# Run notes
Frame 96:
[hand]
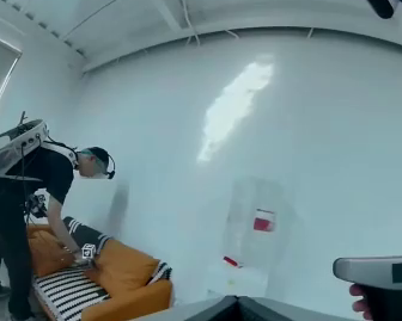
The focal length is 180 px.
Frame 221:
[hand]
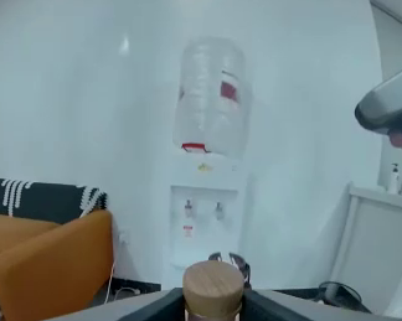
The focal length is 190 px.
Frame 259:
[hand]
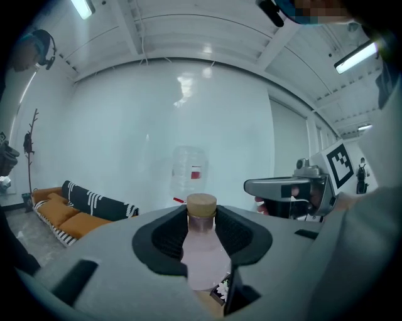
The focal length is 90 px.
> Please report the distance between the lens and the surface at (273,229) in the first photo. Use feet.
2.6
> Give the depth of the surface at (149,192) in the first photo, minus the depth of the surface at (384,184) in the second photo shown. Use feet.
1.8
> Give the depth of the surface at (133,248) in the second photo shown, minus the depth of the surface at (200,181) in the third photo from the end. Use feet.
-1.0
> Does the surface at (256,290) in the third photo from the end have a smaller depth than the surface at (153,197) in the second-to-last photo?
Yes
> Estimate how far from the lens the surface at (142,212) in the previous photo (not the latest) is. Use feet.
3.2
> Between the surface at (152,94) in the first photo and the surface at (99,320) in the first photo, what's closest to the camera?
surface at (99,320) in the first photo
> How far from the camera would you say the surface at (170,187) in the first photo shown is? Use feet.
4.6
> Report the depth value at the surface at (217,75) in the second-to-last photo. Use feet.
2.3
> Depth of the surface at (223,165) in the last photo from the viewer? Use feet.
3.4
